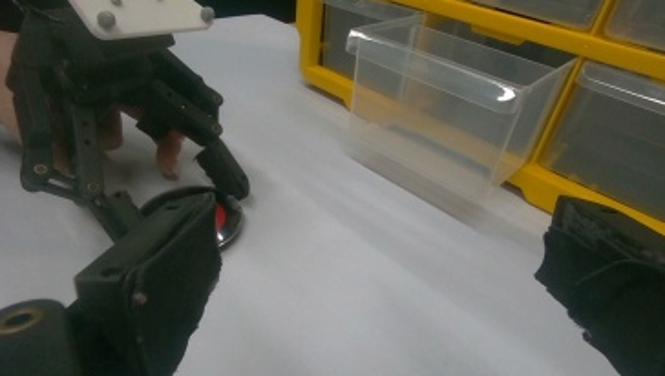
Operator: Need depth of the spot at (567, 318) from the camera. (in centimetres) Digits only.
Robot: 21.2
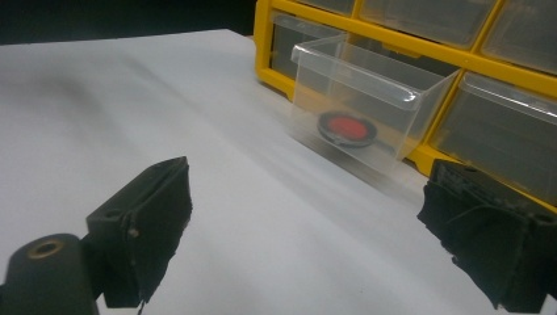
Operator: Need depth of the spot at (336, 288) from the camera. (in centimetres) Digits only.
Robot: 18.4
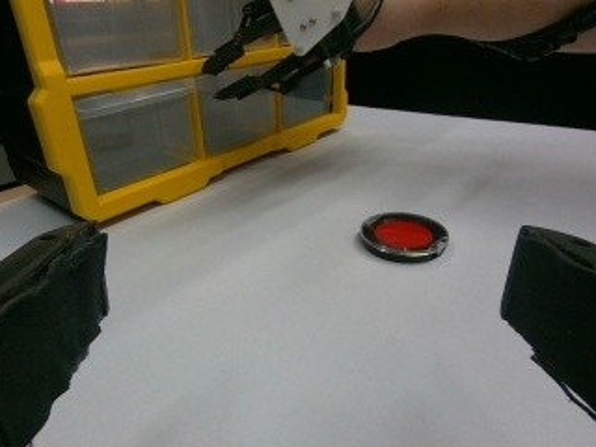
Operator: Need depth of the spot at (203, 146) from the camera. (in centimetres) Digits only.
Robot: 40.2
